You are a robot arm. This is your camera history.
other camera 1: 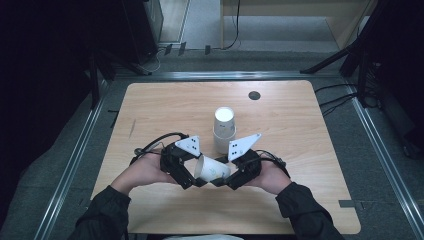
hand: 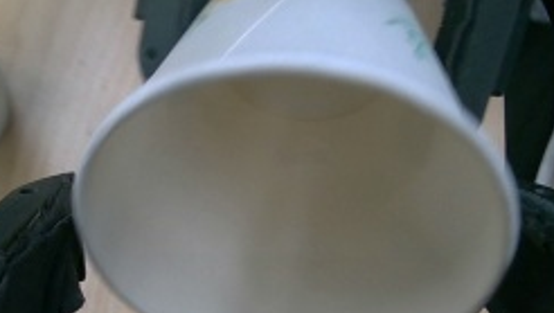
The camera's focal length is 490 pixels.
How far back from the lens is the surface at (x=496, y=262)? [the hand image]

Depth: 3.0 inches.

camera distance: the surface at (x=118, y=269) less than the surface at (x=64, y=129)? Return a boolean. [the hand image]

True

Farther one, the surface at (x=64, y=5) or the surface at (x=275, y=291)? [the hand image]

The surface at (x=64, y=5) is deeper.

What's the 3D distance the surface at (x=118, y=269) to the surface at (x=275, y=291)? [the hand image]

My estimate is 1.2 inches.

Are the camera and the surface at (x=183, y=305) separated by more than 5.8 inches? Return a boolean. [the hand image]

False

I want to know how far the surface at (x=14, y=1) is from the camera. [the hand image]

Looks like 9.6 inches.

